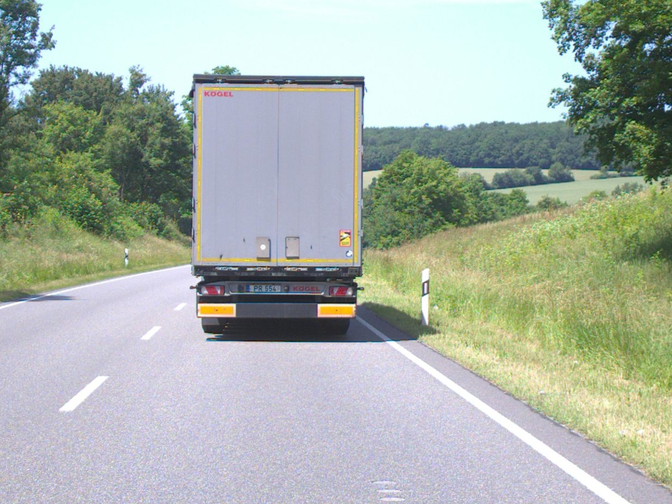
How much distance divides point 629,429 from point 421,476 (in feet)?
9.68

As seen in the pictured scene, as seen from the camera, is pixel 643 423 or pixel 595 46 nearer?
pixel 643 423

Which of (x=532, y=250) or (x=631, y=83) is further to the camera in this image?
(x=532, y=250)

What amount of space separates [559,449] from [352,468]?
6.74 feet

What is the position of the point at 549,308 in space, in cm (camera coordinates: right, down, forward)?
(348, 92, 3059)

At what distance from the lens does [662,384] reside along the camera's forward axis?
2104cm

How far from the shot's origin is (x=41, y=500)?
431 inches

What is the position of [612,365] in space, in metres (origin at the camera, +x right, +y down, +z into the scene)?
(3.49, 1.42, 23.78)

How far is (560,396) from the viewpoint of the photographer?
59.0 ft

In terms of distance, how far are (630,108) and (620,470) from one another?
90.9ft

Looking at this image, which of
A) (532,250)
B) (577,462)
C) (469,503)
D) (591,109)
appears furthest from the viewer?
(532,250)

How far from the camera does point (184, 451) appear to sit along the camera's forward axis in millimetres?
13567

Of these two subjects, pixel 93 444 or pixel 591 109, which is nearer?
pixel 93 444

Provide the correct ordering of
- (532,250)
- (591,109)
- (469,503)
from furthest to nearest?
(532,250), (591,109), (469,503)

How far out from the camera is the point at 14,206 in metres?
79.3

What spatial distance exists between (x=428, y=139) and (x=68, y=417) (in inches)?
473

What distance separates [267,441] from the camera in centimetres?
1429

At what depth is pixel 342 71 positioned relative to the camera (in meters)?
27.0

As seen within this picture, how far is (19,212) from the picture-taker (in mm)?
79619

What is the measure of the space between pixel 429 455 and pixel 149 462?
2082 millimetres

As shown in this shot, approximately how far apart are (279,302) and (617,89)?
13594mm

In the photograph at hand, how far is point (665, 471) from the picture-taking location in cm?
1235

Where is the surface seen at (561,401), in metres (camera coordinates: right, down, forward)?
(2.08, 1.38, 17.39)
